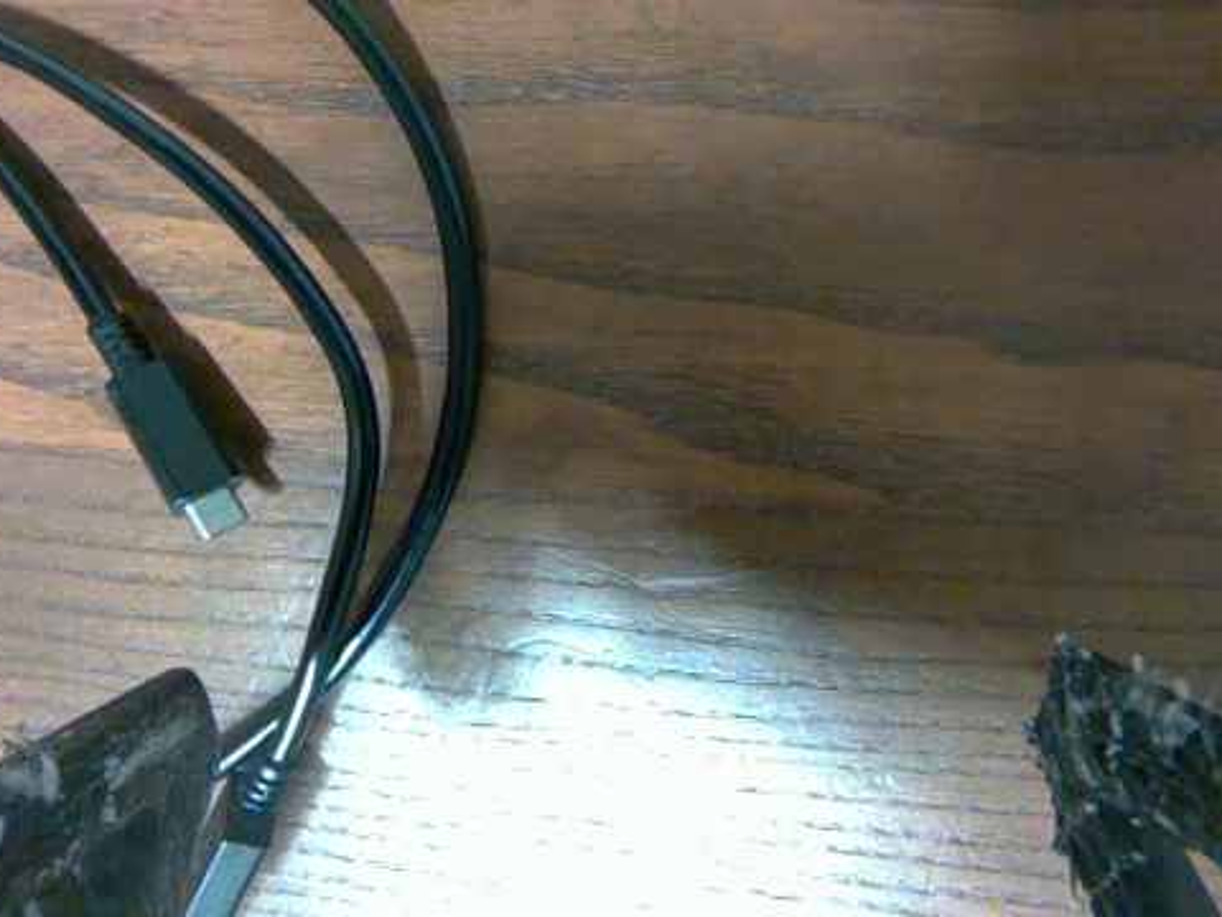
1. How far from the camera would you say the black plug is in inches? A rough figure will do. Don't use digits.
five inches
